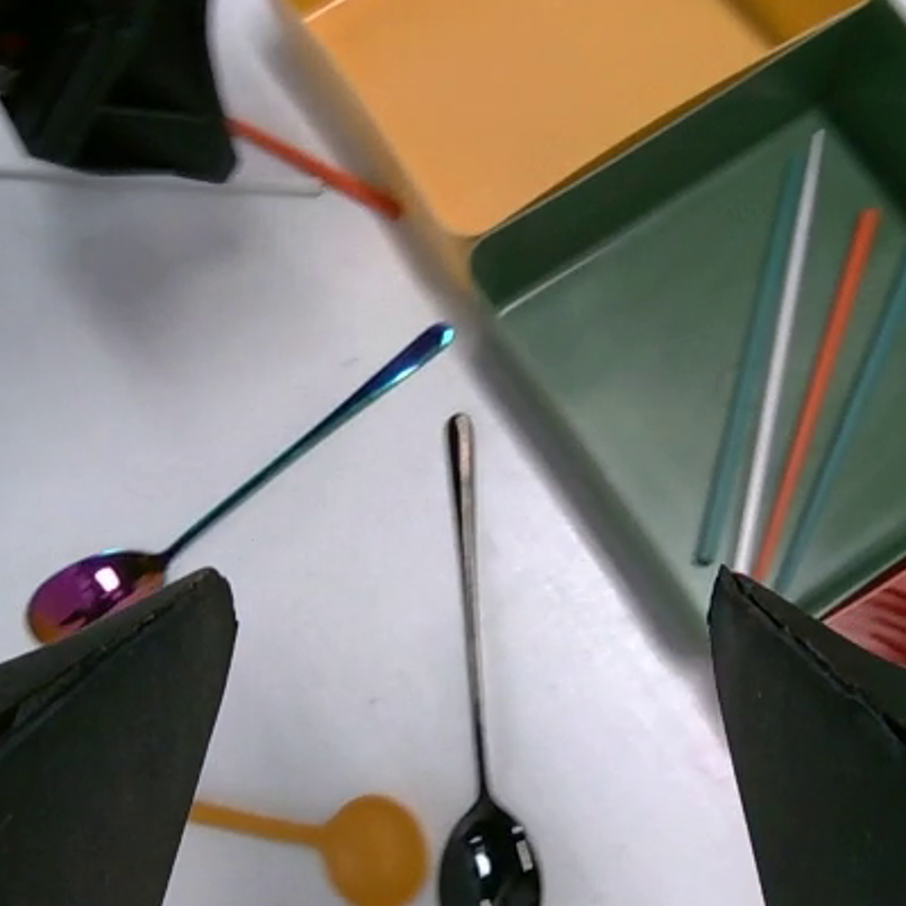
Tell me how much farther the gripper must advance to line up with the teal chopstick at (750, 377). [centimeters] The teal chopstick at (750, 377): 19.2 centimeters.
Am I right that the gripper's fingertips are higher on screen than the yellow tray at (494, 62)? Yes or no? No.
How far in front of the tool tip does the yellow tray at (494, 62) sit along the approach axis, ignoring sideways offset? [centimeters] 34.0 centimeters from the fingertips.
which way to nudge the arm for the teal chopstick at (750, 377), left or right I'm going with right.
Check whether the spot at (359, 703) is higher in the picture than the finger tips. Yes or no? No.
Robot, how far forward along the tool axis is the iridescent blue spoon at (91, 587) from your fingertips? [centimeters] Around 10.8 centimeters forward.
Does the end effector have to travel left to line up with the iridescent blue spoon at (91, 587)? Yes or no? yes
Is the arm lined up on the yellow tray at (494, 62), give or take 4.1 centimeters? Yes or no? no
